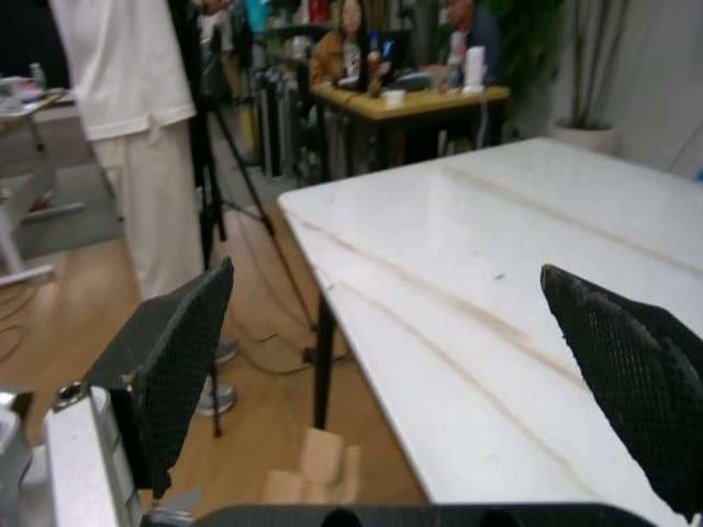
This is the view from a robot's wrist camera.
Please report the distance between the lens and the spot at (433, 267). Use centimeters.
The depth of the spot at (433, 267) is 54.1 centimeters.
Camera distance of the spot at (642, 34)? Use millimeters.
The z-distance from the camera to the spot at (642, 34) is 2088 millimeters.
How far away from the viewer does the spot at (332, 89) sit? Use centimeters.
From the lens, the spot at (332, 89) is about 214.4 centimeters away.
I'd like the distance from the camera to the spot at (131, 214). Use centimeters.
The distance between the lens and the spot at (131, 214) is 106.6 centimeters.
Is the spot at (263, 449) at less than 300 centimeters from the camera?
yes
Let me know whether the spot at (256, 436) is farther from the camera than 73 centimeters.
yes
